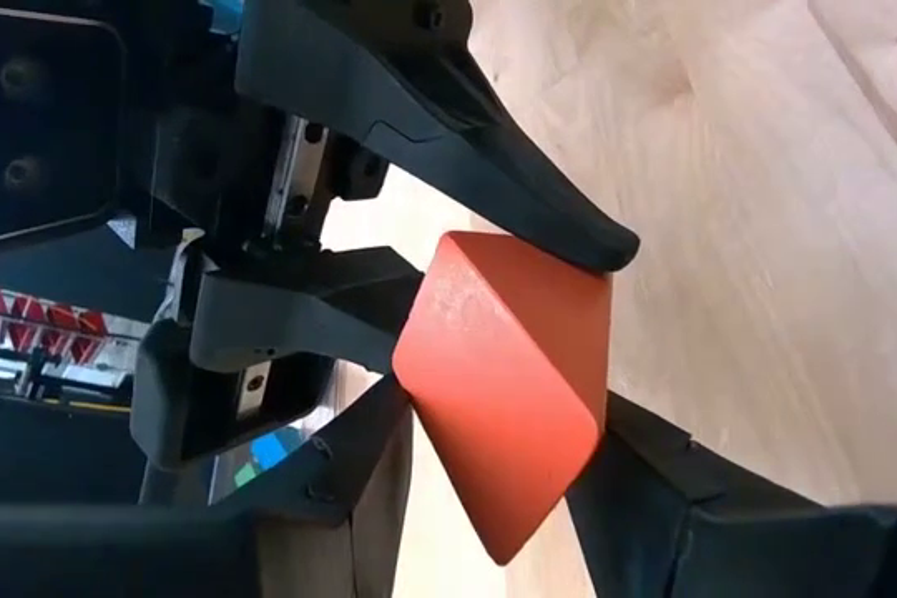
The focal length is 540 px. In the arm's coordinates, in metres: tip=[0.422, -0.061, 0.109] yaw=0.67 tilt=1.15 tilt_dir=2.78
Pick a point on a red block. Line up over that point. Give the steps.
Red block: pixel (504, 346)
Going straight down, the gripper lands at: (740, 485)
Error right in the picture ≈ 0.024 m (measured parallel to the ground, though from here the point appears left of the landing spot)
Error up in the picture ≈ -0.004 m
Picture right, in the arm's axes = (cos(yaw), sin(yaw)) = (cos(0.67), sin(0.67)) = (0.784, 0.621)
Picture up, in the arm's axes = (-sin(yaw), cos(yaw)) = (-0.621, 0.784)
Move = error right * picture right + error up * picture up = 0.024 * (0.784, 0.621) + (-0.004) * (-0.621, 0.784) = (0.021, 0.012) m
Target = tip + move = (0.422, -0.061) + (0.021, 0.012) = (0.443, -0.049) m
Distance to move = sqrt(0.021^2 + 0.012^2) = 0.024 m
Lined up to begin with (within 0.02 m)? 0.024 >= 0.02, so no
